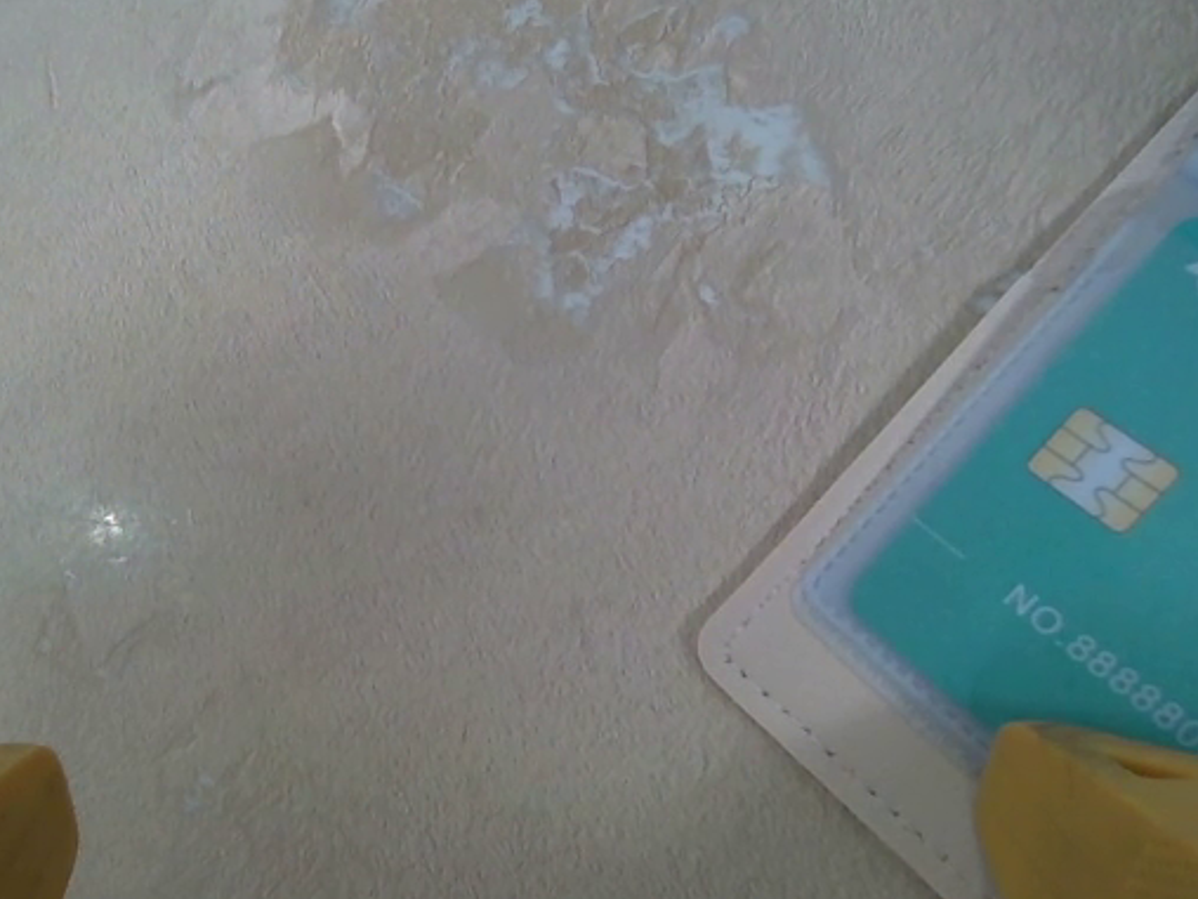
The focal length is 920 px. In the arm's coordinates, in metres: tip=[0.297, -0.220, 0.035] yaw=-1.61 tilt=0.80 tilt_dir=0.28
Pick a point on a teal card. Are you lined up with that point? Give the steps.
Teal card: pixel (1081, 572)
Spot straight below the gripper: (565, 764)
Offset right in the picture ~ 0.057 m
Offset up in the picture ~ 0.020 m
Picture right, in the arm's axes = (cos(yaw), sin(yaw)) = (cos(-1.61), sin(-1.61)) = (-0.039, -0.999)
Picture up, in the arm's axes = (-sin(yaw), cos(yaw)) = (0.999, -0.039)
Move = offset right * picture right + offset up * picture up = 0.057 * (-0.039, -0.999) + 0.020 * (0.999, -0.039) = (0.018, -0.058) m
New position = tip + move = (0.297, -0.220) + (0.018, -0.058) = (0.315, -0.278) m
Distance to move = sqrt(0.018**2 + (-0.058)**2) = 0.061 m
Lined up (within 0.02 m)? 0.061 >= 0.02, so no
